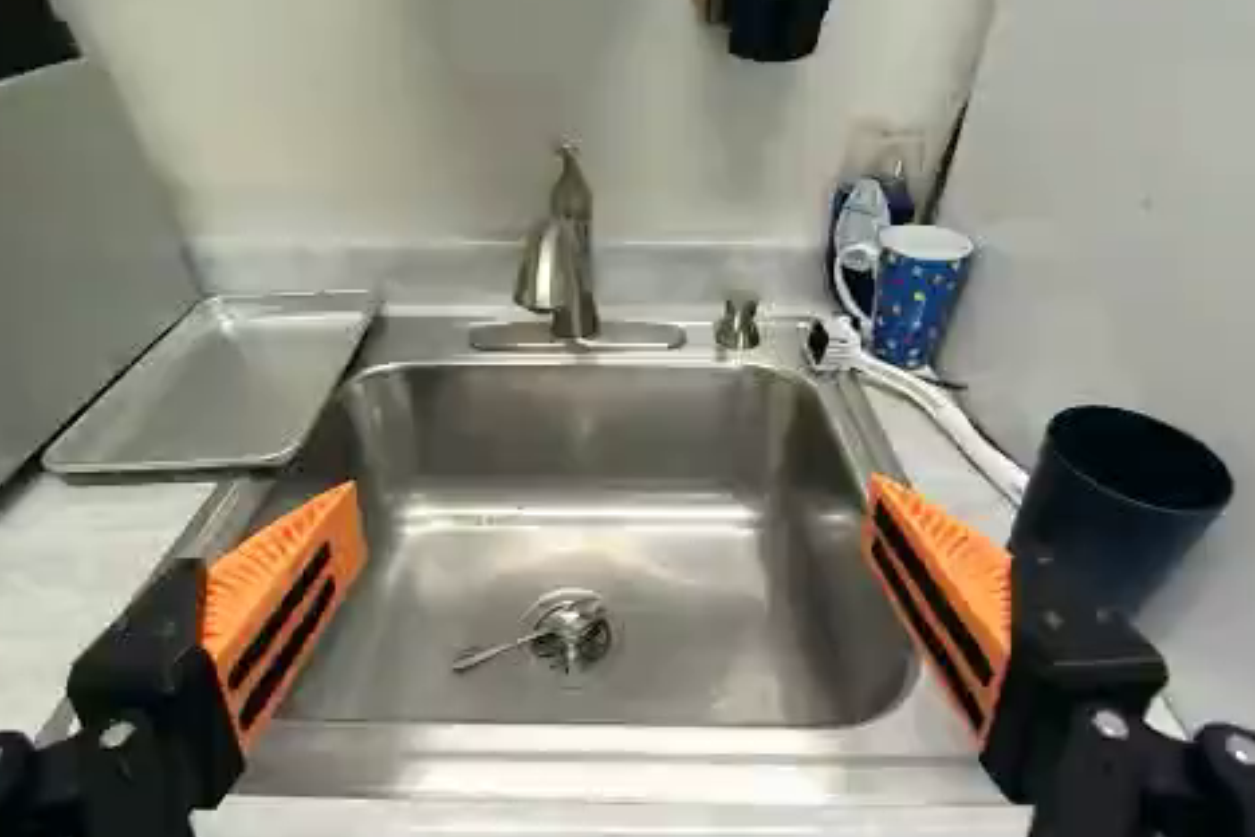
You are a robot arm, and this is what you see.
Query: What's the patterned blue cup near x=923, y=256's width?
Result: About 8.1 cm, judging by the image.
